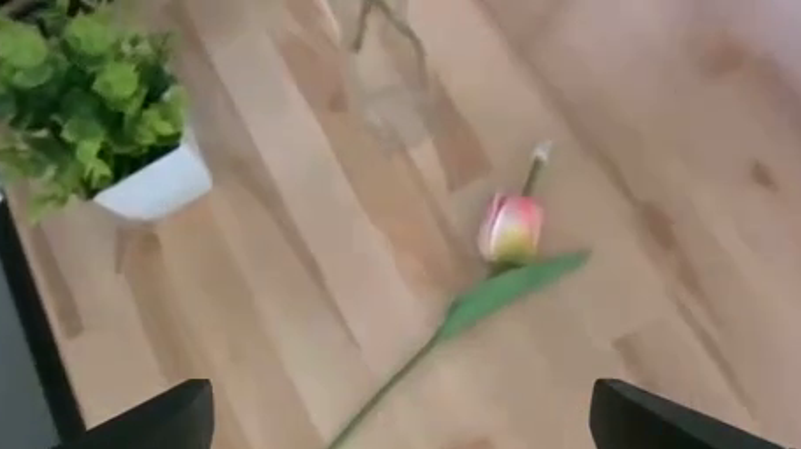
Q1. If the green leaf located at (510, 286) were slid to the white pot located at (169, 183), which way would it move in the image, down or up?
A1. up

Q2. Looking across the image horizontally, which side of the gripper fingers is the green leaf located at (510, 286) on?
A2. right

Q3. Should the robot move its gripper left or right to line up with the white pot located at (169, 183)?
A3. left

